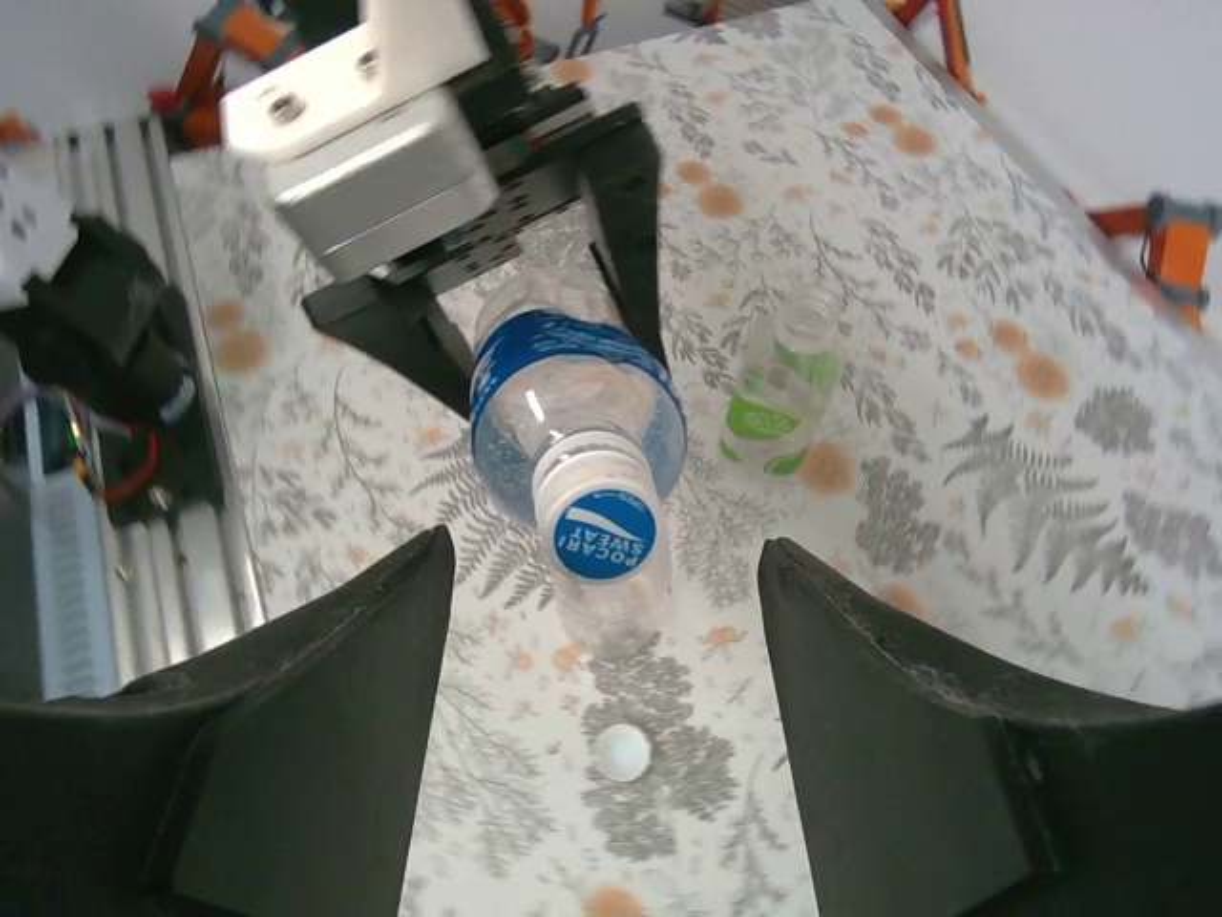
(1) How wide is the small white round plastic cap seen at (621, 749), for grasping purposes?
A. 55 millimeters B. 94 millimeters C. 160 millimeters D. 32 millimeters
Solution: D
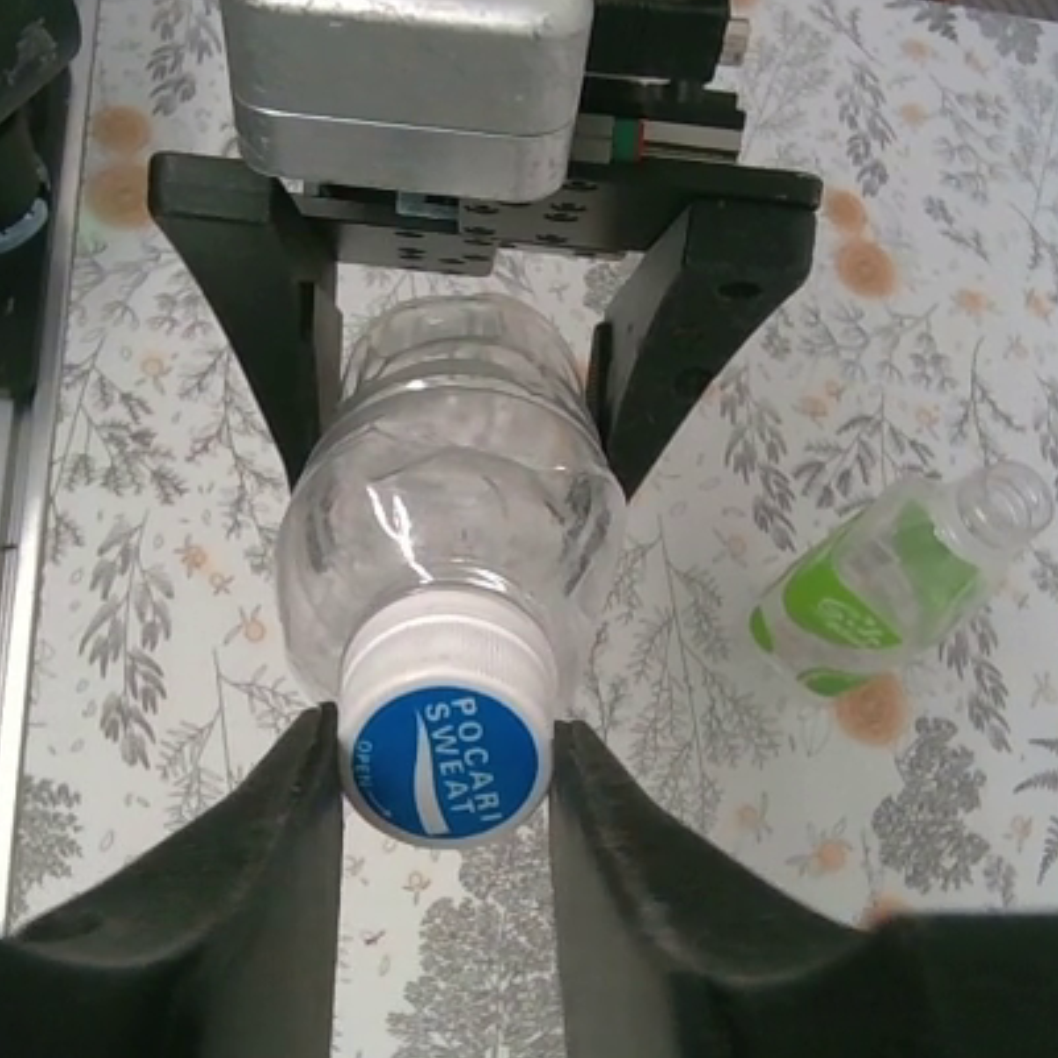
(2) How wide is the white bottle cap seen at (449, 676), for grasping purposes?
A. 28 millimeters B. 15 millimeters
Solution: A
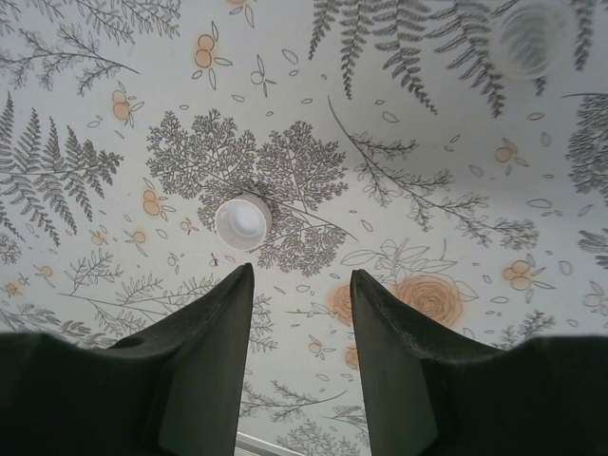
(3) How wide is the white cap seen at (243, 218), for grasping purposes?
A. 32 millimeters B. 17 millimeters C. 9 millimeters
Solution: A
